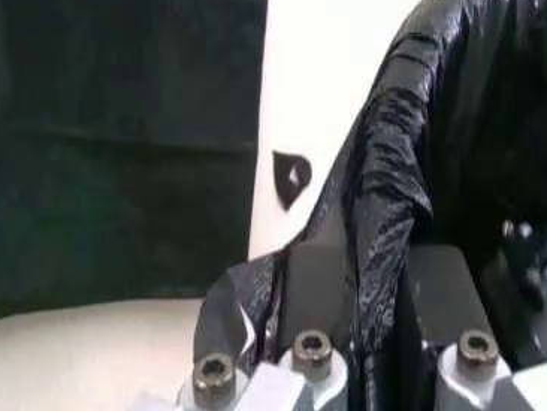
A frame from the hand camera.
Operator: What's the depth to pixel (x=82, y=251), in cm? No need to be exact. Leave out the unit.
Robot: 41
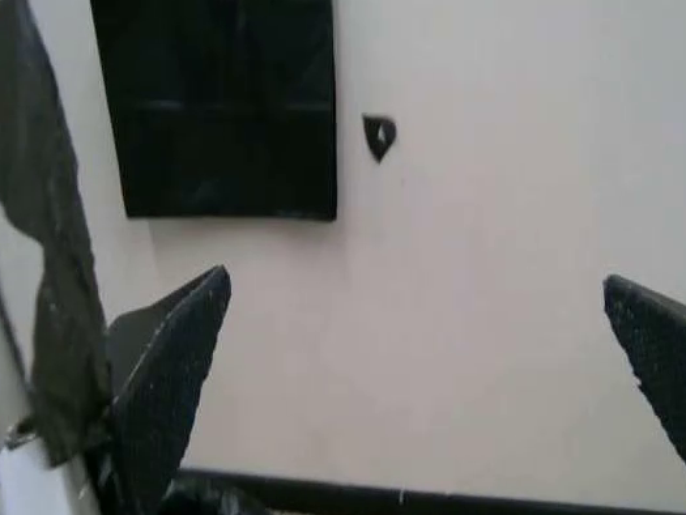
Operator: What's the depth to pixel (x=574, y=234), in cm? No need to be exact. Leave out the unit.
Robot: 55
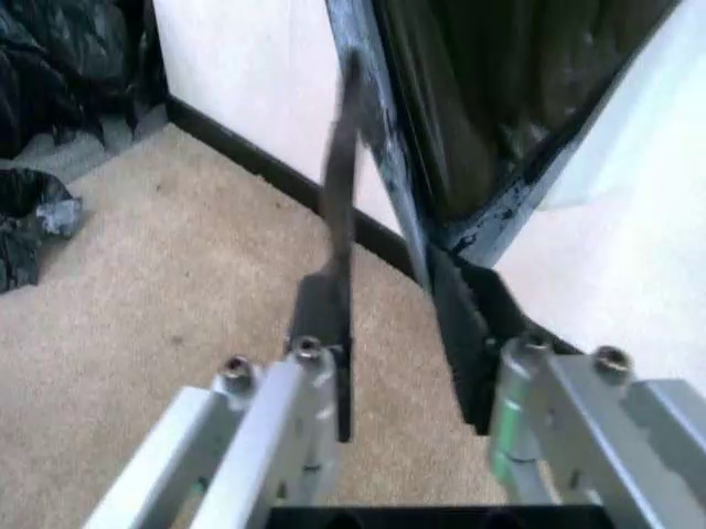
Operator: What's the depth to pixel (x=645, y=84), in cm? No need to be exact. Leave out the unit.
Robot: 36
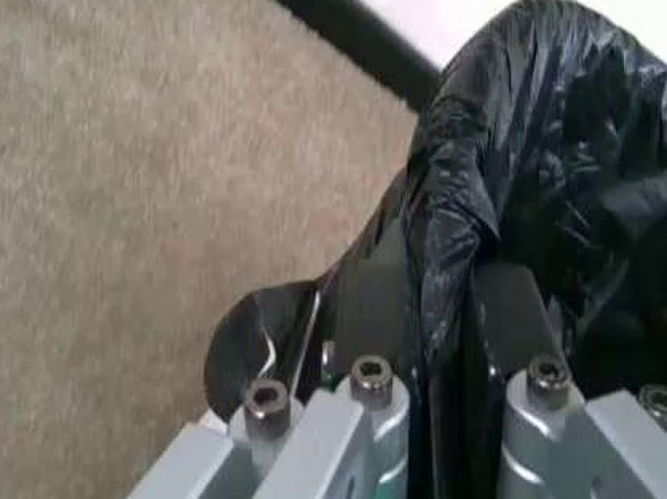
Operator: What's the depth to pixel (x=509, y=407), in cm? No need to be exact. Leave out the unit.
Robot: 8
